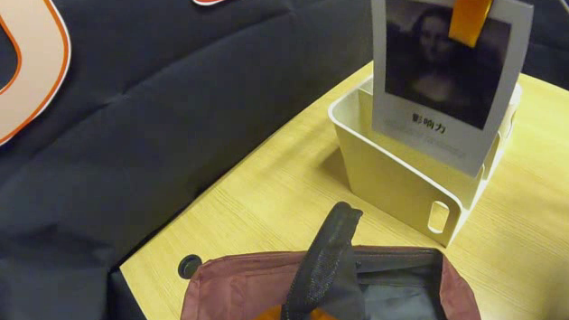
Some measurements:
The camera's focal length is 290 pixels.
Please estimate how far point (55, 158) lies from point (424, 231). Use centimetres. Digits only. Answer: 60.4
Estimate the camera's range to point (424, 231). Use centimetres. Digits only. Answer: 42.1
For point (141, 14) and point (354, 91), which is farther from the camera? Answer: point (354, 91)
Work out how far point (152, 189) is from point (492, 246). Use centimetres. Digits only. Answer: 62.4
